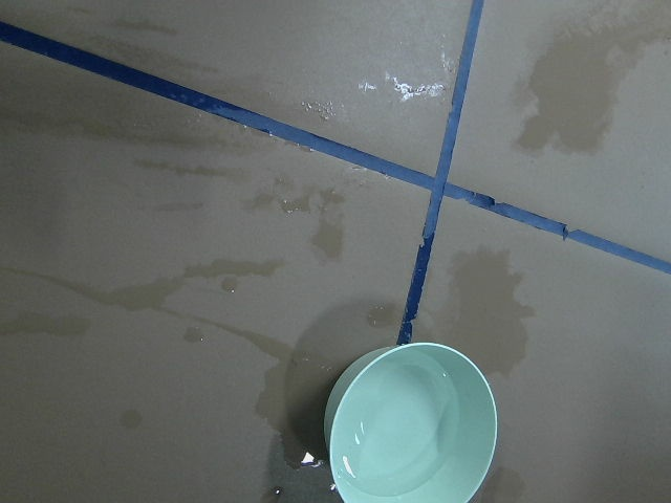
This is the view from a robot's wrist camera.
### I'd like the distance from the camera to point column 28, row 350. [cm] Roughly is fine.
About 27 centimeters from the camera.

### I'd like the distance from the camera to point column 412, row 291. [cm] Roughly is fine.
About 35 centimeters from the camera.

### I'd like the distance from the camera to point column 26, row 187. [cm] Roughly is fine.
About 27 centimeters from the camera.

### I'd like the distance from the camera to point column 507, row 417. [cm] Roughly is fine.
About 38 centimeters from the camera.

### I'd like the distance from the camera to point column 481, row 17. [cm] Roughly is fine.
About 38 centimeters from the camera.

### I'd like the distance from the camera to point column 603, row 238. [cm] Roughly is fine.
About 42 centimeters from the camera.

